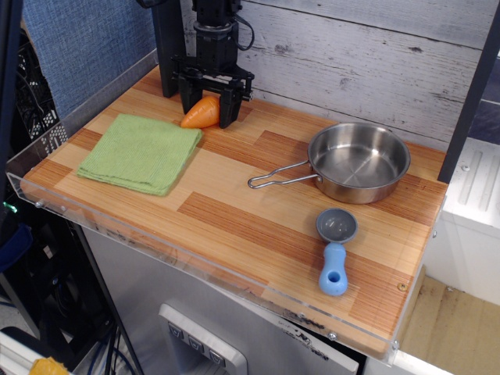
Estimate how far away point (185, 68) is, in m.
0.541
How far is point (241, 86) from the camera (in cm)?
52.5
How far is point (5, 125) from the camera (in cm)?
19.6
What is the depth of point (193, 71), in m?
0.547
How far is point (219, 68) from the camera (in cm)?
51.5
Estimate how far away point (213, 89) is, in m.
0.534
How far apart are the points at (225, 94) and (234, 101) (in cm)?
1.3
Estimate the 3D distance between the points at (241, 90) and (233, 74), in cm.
2.0
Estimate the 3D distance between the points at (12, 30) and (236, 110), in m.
0.369
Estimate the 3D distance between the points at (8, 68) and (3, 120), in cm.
2.1
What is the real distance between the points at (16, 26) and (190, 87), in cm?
35.5
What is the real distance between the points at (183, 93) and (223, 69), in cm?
5.7
